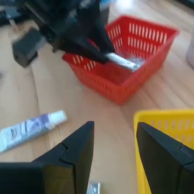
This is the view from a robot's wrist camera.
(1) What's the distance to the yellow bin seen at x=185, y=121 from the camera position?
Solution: around 178 mm
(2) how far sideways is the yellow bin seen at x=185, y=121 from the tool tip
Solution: 74 mm to the right
